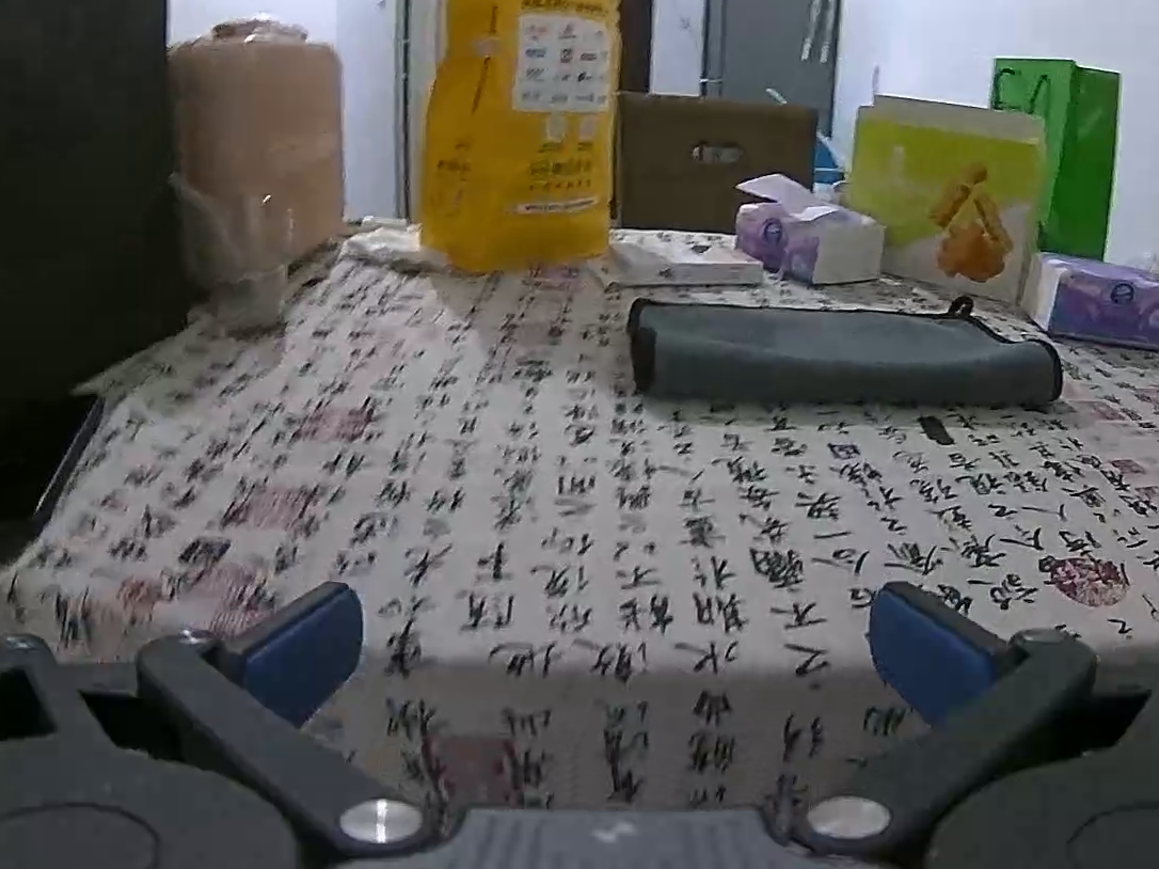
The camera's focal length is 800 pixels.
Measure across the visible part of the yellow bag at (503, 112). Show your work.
Real size ≈ 18.8 cm
Opposite edges: (429, 108), (613, 119)
Size in the image = √((613 − 429)² + (119 − 108)²) = 184 px
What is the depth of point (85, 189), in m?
0.450
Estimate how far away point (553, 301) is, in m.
0.690
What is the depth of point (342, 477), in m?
0.384
